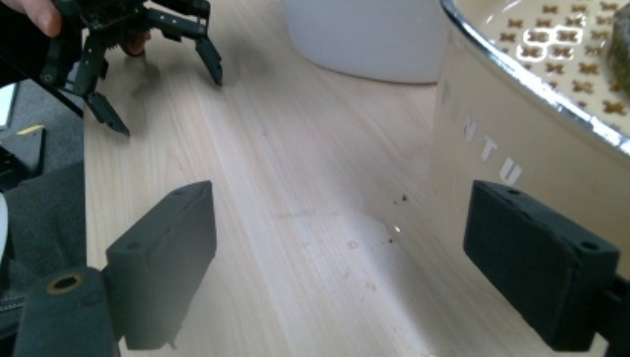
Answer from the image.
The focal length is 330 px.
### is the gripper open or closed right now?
it's open, with a wide gap between the jaws.

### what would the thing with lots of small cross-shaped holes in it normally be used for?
draining or straining food

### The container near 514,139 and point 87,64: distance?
Around 30.7 centimetres, point to point.

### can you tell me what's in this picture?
a dark two-jawed gripper is over a light wooden table with a cream container holding something with cross-shaped holes, a white container behind it, and a hand by a black jointed device at the top left.

